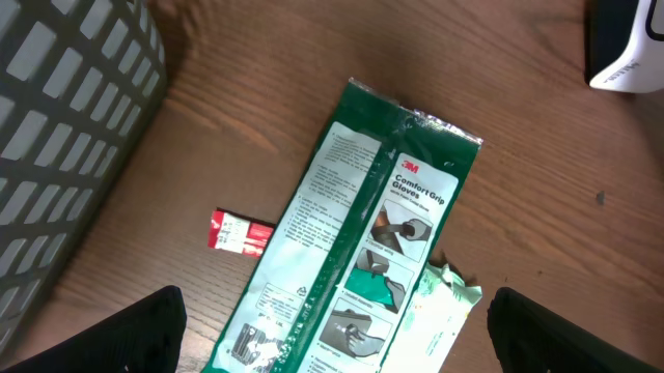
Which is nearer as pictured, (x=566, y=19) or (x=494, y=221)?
(x=494, y=221)

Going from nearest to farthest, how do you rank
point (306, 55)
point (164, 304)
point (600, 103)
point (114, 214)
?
1. point (164, 304)
2. point (114, 214)
3. point (306, 55)
4. point (600, 103)

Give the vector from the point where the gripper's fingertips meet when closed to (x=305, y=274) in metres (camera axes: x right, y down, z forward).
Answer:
(-0.024, 0.041, 0.195)

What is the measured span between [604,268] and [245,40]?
0.439 m

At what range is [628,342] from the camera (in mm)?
343

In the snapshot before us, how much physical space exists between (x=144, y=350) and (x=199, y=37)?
32.4cm

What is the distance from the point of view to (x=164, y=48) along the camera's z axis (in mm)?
324

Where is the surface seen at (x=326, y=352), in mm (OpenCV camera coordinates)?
(-7, 139, 282)

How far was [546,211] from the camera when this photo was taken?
0.350m

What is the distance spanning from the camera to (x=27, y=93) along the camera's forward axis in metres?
0.166

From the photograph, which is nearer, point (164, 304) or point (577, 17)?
point (164, 304)

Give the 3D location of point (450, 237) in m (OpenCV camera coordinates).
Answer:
(0.115, 0.050, 0.335)

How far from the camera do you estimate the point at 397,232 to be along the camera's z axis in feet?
0.975

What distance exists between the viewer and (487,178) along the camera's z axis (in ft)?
1.138

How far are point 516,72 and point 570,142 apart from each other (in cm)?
9.7

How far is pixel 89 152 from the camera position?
24.3 centimetres

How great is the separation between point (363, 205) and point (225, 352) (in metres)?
0.170

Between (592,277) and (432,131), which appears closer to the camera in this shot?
(432,131)

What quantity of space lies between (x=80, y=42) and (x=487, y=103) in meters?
0.349

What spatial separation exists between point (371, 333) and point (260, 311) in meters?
0.096

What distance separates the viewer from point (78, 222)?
27.7 centimetres

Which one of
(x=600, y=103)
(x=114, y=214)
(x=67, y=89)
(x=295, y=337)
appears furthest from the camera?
(x=600, y=103)

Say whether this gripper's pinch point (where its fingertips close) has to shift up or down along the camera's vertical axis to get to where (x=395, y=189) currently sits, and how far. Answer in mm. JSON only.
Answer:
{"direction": "up", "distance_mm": 32}

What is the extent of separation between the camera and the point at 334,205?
11.77 inches

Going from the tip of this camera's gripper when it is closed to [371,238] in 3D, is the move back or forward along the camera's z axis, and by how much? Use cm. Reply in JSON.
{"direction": "forward", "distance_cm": 20.1}

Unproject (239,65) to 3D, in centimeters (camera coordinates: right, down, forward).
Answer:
(-9.4, -12.0, 33.1)

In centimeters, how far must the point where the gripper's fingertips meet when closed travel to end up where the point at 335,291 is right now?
20.0
